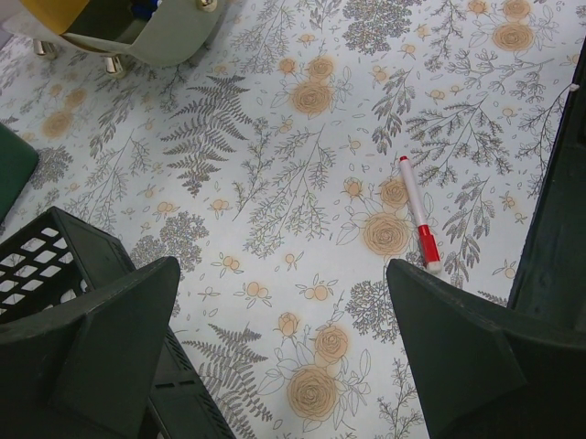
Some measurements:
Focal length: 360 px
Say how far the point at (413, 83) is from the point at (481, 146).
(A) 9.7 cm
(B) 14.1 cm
A
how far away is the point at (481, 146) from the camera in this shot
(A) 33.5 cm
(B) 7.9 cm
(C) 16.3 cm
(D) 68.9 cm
A
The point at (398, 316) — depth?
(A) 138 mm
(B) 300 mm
A
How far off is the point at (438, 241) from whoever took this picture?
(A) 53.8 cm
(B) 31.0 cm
B
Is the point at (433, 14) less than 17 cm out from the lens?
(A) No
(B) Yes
A
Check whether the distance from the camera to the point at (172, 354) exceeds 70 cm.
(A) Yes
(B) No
B
